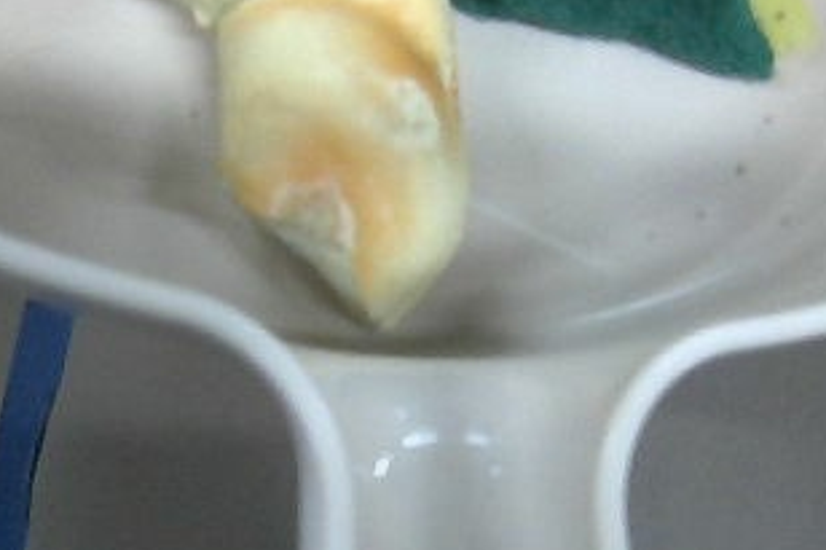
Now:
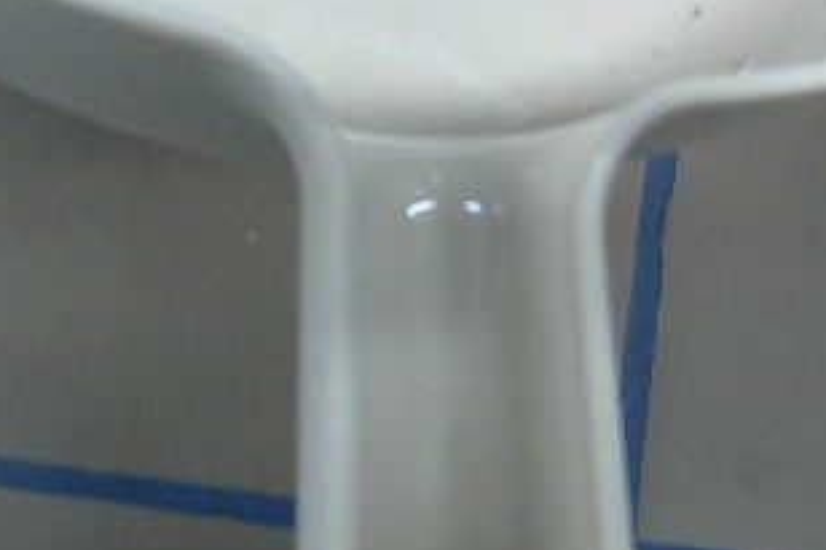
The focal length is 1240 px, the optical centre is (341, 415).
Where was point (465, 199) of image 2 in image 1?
moved
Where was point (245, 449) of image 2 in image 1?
out of view
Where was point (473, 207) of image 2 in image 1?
moved
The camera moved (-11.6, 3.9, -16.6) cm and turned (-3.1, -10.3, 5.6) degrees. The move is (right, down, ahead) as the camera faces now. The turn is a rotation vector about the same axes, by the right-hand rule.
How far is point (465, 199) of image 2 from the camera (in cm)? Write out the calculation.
Match in image 1: it moved, so can't triangulate
Depth: about 14.2 cm
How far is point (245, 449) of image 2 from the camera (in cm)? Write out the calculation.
Match in image 1: out of view, so can't triangulate
Depth: about 41.1 cm
